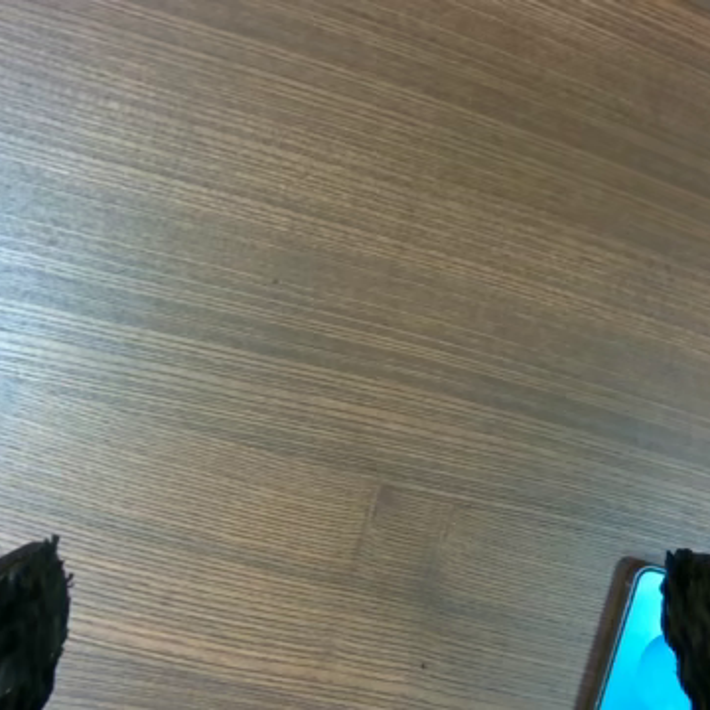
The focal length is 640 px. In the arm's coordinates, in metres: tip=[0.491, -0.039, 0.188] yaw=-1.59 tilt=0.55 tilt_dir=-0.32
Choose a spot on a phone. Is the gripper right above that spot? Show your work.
Phone: pixel (634, 638)
Where the gripper would land: (297, 458)
Gap right in the image ≈ 0.167 m
Gap up in the image ≈ -0.090 m
Image right, in the arm's axes = (cos(yaw), sin(yaw)) = (cos(-1.59), sin(-1.59)) = (-0.019, -1.000)
Image up, in the arm's axes = (-sin(yaw), cos(yaw)) = (1.000, -0.019)
Move = gap right * image right + gap up * image up = 0.167 * (-0.019, -1.000) + (-0.090) * (1.000, -0.019) = (-0.093, -0.165) m
Goal = tip + move = (0.491, -0.039) + (-0.093, -0.165) = (0.398, -0.204) m
Distance to move = sqrt((-0.093)^2 + (-0.165)^2) = 0.189 m
Lined up (within 0.02 m)? 0.189 >= 0.02, so no
